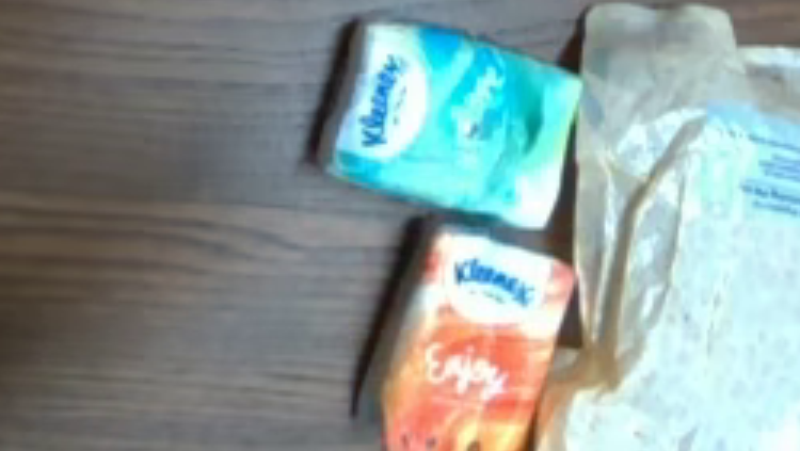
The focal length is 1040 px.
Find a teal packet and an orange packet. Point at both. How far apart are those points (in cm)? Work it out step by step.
Teal packet: pixel (452, 116), depth ≈ 33.0 cm
Orange packet: pixel (488, 292), depth ≈ 33.6 cm
Offset in the image plane ≈ 5.8 cm
Depth offset = 33.6 − 33.0 = 0.6 cm
Distance = √(offset in the image plane² + depth offset²) = √(5.8² + 0.6²) = 5.8 cm
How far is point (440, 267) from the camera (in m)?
0.33
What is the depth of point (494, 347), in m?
0.34
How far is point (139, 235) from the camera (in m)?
0.34
